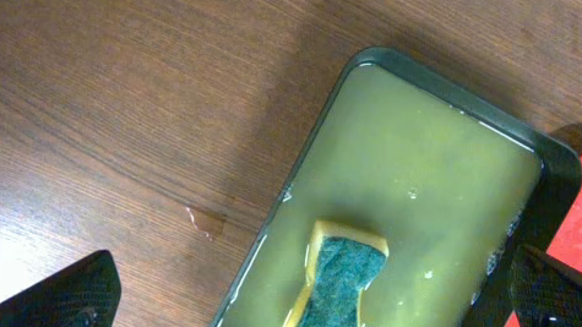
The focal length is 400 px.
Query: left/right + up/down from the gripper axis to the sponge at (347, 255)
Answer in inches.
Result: right 0.9 inches, then down 5.2 inches
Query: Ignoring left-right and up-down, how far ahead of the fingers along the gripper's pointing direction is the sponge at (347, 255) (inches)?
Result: around 5.7 inches
